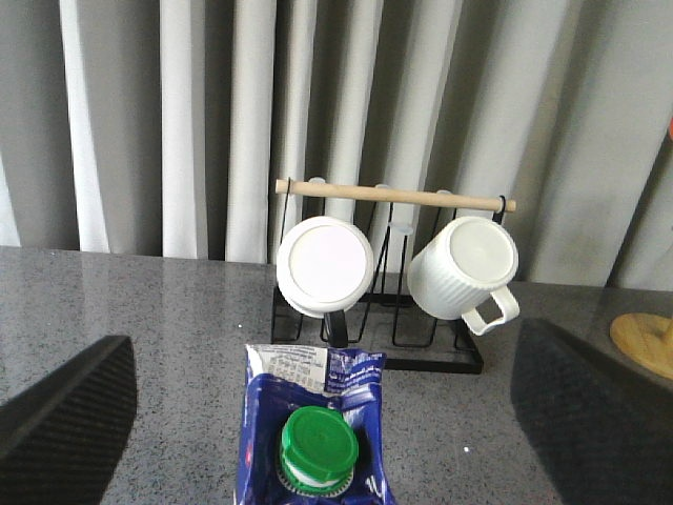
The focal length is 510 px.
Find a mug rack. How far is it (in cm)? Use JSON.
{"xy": [433, 344], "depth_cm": 58.2}
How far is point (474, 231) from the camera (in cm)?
48.5
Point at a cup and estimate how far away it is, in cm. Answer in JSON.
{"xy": [468, 263], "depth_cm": 47.2}
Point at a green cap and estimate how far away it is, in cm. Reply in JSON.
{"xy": [319, 442], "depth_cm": 20.0}
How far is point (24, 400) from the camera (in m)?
0.074
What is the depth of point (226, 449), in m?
0.428
